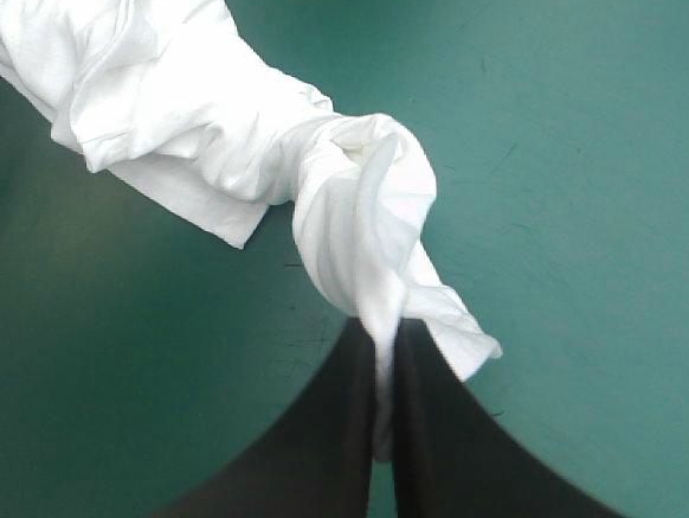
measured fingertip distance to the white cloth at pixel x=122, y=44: 0.19 meters
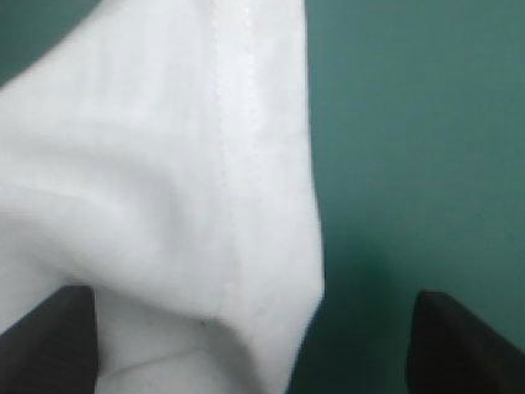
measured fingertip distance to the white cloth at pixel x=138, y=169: 0.04 meters
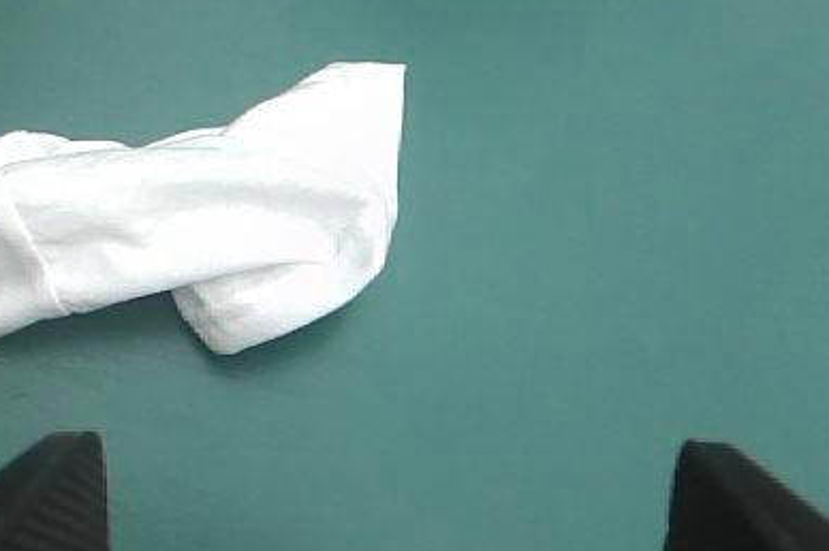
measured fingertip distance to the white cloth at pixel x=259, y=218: 0.27 meters
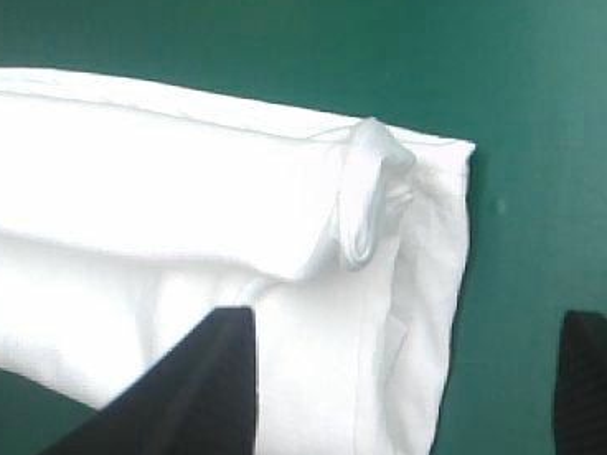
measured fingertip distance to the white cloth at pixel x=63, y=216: 0.28 meters
